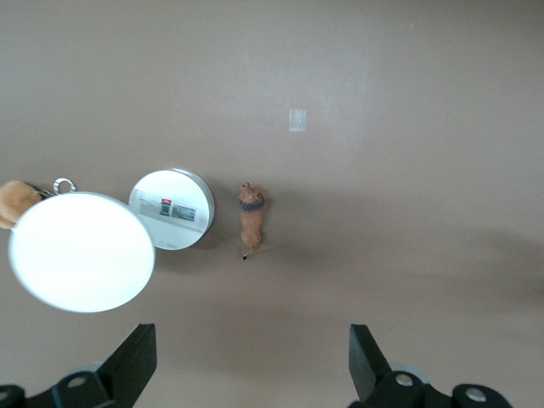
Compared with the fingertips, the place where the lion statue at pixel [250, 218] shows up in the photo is higher.
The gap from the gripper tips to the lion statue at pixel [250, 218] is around 28.8 cm.
